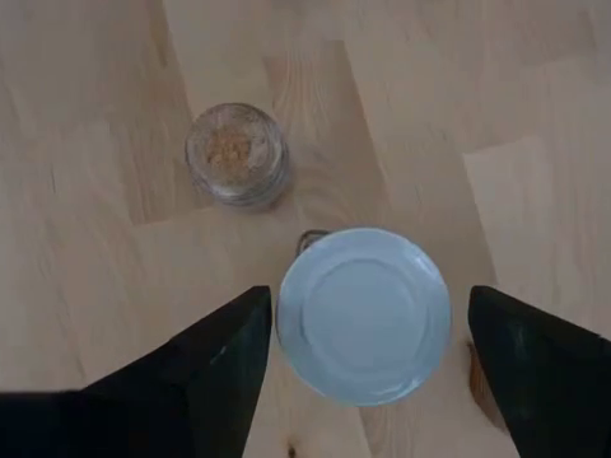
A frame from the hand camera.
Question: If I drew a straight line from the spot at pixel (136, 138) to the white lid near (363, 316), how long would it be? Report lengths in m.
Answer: 0.17 meters

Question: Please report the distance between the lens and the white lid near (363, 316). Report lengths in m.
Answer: 0.10 meters

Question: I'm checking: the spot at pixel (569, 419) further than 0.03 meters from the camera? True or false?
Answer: true

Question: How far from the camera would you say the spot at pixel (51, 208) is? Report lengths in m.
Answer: 0.22 meters

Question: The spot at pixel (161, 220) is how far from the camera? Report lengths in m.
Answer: 0.21 meters

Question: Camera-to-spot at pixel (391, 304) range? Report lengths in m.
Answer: 0.10 meters

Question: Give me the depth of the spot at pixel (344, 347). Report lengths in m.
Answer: 0.10 meters

